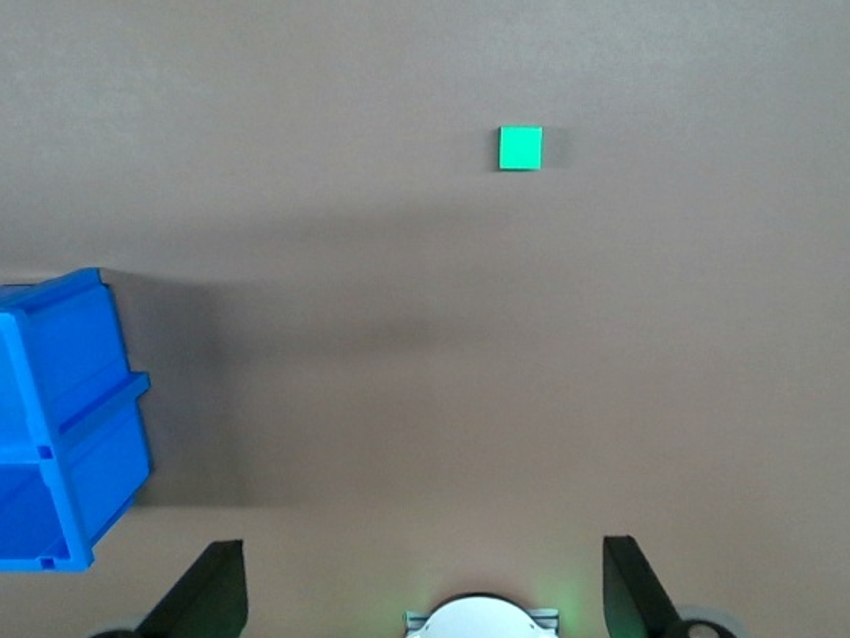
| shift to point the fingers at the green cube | Right by 0.060 m / up by 0.177 m |
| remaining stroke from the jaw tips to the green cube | 0.378 m |
